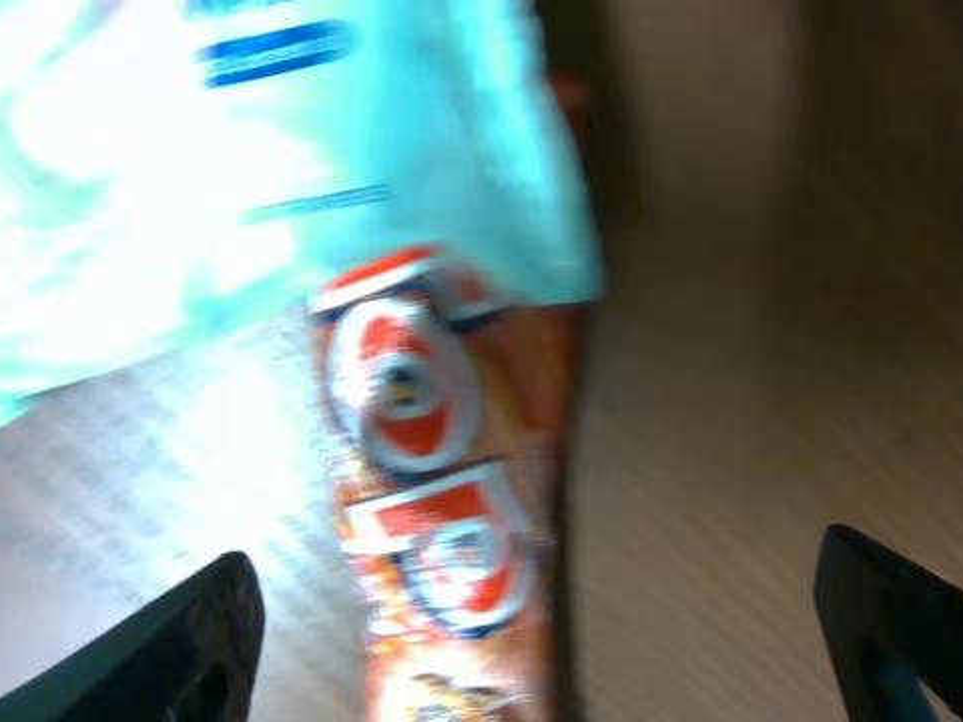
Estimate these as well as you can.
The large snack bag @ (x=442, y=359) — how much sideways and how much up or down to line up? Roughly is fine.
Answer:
Left: 1 inch / up: 1 inch.
